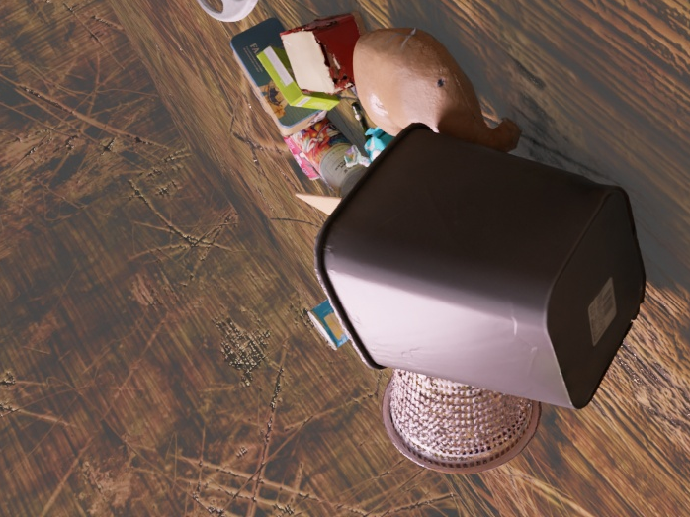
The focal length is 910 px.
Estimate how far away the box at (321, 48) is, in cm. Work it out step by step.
Edges: (331, 15), (331, 94)
Actual span parallel to the image plane ≈ 9.8 cm
Apparent span = 94 − 15 = 79 px
Depth = focal length × actual span / apparent span = 910 × 9.8 / 79 = 112.9 cm
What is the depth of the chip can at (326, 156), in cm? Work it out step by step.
Edges: (288, 135), (346, 195)
Actual span parallel to the image plane ≈ 12.9 cm
Apparent span = √((346 − 288)² + (195 − 135)²) = 83 px
Depth = focal length × actual span / apparent span = 910 × 12.9 / 83 = 141.4 cm
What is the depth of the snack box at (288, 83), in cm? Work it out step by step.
Edges: (258, 53), (326, 110)
Actual span parallel to the image plane ≈ 12.6 cm
Apparent span = √((326 − 258)² + (110 − 53)²) = 89 px
Depth = focal length × actual span / apparent span = 910 × 12.6 / 89 = 128.8 cm
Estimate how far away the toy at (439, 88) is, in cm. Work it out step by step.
Edges: (361, 104), (518, 126)
Actual span parallel to the image plane ≈ 16.1 cm
Apparent span = √((518 − 361)² + (126 − 104)²) = 159 px
Depth = focal length × actual span / apparent span = 910 × 16.1 / 159 = 92.1 cm
